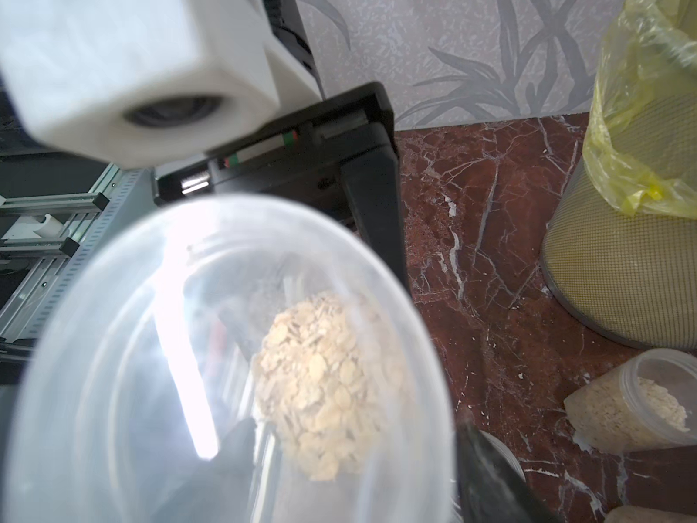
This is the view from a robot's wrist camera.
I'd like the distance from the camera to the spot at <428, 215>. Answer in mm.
511
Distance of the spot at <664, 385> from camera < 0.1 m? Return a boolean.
false
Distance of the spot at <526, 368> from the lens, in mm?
362
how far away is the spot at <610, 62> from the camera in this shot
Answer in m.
0.245
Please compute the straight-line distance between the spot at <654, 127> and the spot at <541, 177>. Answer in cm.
32.1
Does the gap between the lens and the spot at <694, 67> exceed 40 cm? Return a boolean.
false
